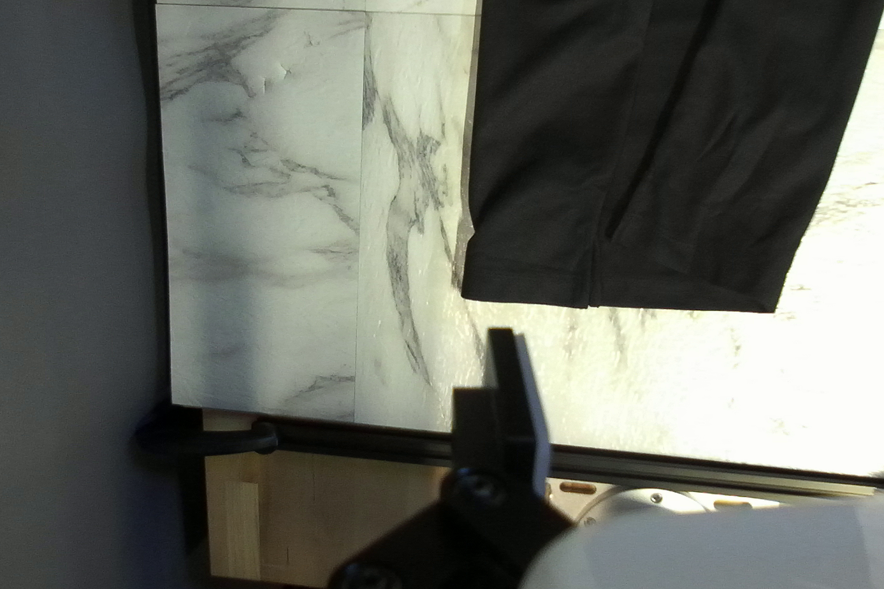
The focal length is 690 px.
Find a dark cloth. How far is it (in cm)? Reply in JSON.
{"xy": [661, 113], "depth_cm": 46.7}
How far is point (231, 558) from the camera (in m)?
0.629
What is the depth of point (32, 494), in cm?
44.9
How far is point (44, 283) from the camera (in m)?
0.442
